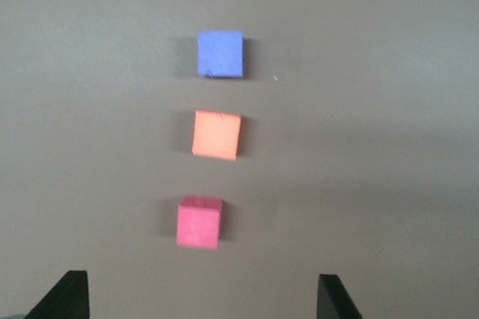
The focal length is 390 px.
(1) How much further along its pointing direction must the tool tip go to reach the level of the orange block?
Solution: ~38.4 cm
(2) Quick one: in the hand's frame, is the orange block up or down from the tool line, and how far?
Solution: up by 5.5 cm
